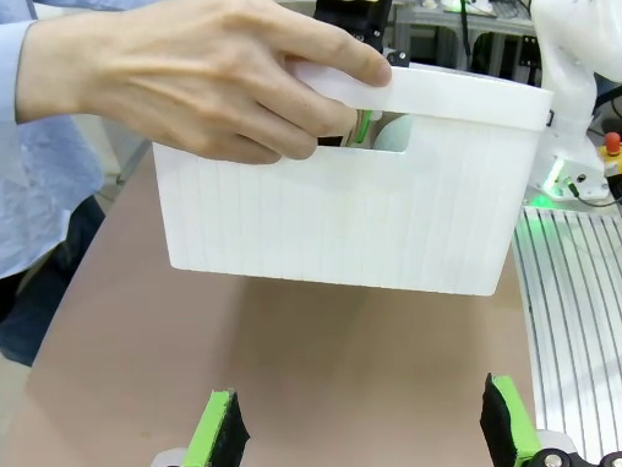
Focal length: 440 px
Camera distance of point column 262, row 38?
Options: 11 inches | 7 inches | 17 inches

7 inches

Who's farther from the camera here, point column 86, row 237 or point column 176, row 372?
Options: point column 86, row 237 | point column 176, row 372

point column 86, row 237

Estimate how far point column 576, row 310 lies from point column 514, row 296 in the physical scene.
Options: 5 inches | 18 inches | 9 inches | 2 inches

9 inches

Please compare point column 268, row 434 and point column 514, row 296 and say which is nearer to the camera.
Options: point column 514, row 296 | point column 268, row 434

point column 268, row 434

